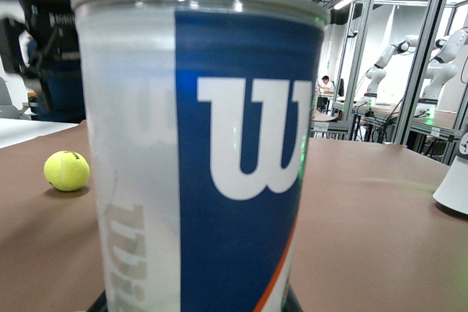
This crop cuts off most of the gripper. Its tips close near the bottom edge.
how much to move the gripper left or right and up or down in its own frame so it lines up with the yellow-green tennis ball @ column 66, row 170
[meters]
Left by 0.233 m / up by 0.064 m
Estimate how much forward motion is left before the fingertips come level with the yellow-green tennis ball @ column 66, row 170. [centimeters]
Around 32.0 cm
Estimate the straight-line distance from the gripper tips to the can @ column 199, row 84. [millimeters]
Around 130 mm
